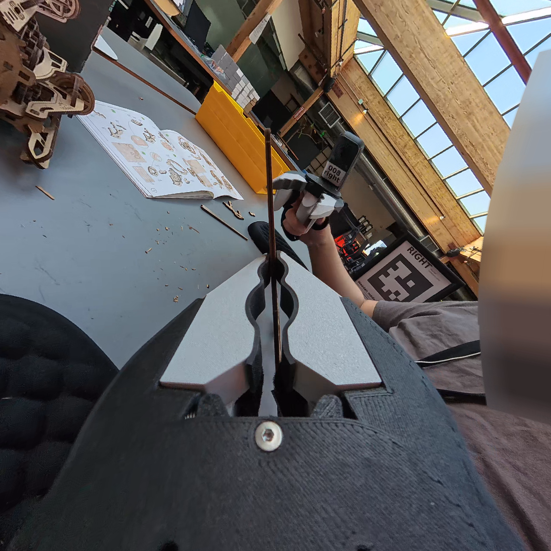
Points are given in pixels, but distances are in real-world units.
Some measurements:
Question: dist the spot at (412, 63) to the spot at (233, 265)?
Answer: 192.7 inches.

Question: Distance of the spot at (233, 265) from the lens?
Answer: 12.5 inches.

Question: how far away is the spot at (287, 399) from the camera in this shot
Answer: 9.0 inches.

